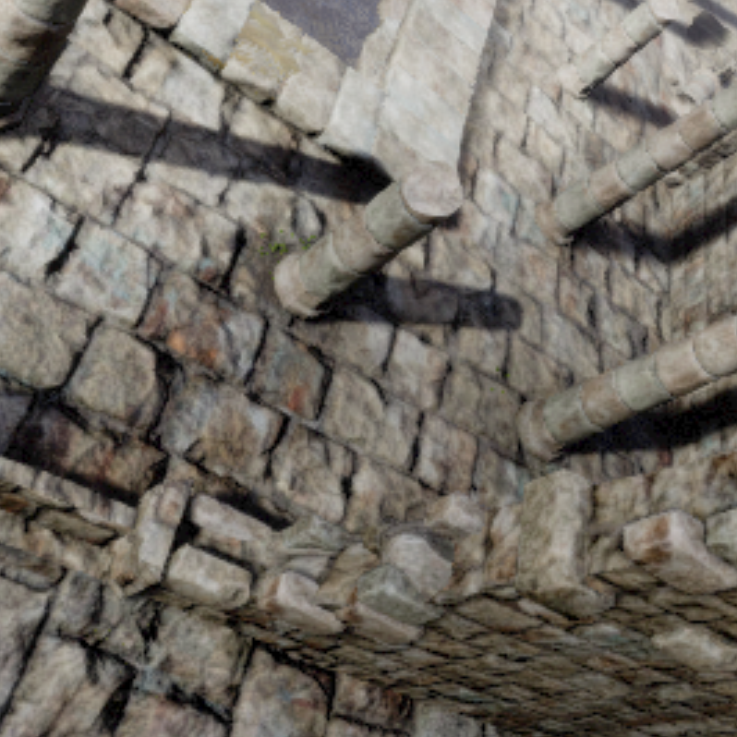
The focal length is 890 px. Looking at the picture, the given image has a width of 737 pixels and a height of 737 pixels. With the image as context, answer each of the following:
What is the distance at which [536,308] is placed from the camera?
11.7 metres

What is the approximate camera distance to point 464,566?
21.1 feet

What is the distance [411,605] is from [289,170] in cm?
523

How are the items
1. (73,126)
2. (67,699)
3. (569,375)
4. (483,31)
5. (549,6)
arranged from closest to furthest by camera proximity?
(67,699)
(73,126)
(569,375)
(483,31)
(549,6)

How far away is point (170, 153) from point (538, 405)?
5054 millimetres

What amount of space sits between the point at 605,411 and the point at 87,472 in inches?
209

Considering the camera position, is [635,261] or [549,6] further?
[549,6]

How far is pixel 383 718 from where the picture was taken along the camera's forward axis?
826 centimetres

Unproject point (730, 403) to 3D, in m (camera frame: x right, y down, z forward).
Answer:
(5.06, 0.44, 12.12)

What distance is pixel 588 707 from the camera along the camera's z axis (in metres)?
7.97

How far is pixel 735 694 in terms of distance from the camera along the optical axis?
712 centimetres

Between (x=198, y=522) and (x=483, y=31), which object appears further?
(x=483, y=31)

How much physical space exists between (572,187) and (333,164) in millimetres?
3762

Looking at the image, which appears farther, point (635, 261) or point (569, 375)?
point (635, 261)

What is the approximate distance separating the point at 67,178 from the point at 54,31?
1.62m

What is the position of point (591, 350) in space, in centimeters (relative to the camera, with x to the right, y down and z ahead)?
(312, -30, 1214)

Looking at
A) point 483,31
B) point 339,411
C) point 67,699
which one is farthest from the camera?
point 483,31

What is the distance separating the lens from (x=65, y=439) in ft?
24.2

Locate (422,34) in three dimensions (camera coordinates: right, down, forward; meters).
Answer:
(0.77, -4.69, 11.83)

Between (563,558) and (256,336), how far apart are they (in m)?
4.18

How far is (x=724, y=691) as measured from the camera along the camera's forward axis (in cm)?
711

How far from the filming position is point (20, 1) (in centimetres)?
652

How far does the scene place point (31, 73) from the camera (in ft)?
23.7
